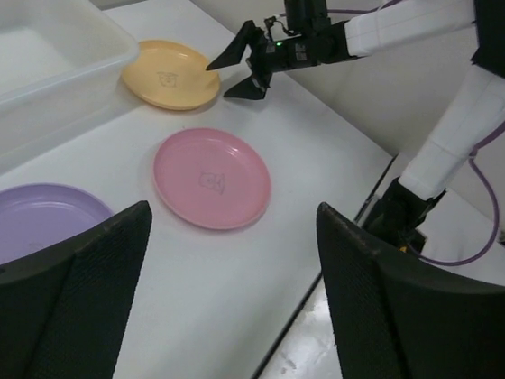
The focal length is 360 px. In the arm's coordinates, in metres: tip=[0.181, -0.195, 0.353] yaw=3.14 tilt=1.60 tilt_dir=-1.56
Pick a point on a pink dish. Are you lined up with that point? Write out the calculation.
Pink dish: pixel (210, 177)
Going straight down, the gripper lands at: (139, 373)
Gap right in the image ≈ 0.057 m
Gap up in the image ≈ 0.294 m
Image right, in the arm's axes = (cos(yaw), sin(yaw)) = (cos(3.14), sin(3.14)) = (-1.000, 0.002)
Image up, in the arm's axes = (-sin(yaw), cos(yaw)) = (-0.002, -1.000)
Move = gap right × image right + gap up × image up = 0.057 × (-1.000, 0.002) + 0.294 × (-0.002, -1.000) = (-0.058, -0.294) m
Target = tip + move = (0.181, -0.195) + (-0.058, -0.294) = (0.123, -0.489) m
Distance to move = √((-0.058)² + (-0.294)²) = 0.300 m
Lined up (within 0.02 m)? 0.300 ≥ 0.02, so no
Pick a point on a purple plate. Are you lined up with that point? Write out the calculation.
Purple plate: pixel (22, 220)
Going straight down, the gripper lands at: (139, 373)
Gap right in the image ≈ -0.181 m
Gap up in the image ≈ 0.157 m
Image right, in the arm's axes = (cos(yaw), sin(yaw)) = (cos(3.14), sin(3.14)) = (-1.000, 0.002)
Image up, in the arm's axes = (-sin(yaw), cos(yaw)) = (-0.002, -1.000)
Move = gap right × image right + gap up × image up = -0.181 × (-1.000, 0.002) + 0.157 × (-0.002, -1.000) = (0.181, -0.157) m
Target = tip + move = (0.181, -0.195) + (0.181, -0.157) = (0.362, -0.352) m
Distance to move = √(0.181² + (-0.157)²) = 0.240 m
Lined up (within 0.02 m)? 0.240 ≥ 0.02, so no
